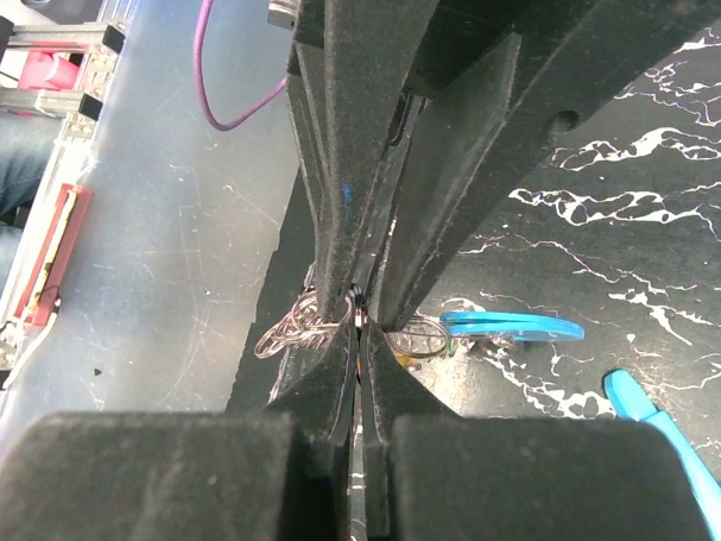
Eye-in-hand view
From where this photo was taken, how far away is point (263, 397)?
Answer: Roughly 0.48 meters from the viewpoint.
distance camera point (191, 280)
Answer: I'd estimate 0.55 meters.
Is point (518, 280) out past 0.8 meters from the camera?
Answer: No
Point (699, 335) or point (650, 23), farther from camera?
Answer: Point (699, 335) is farther.
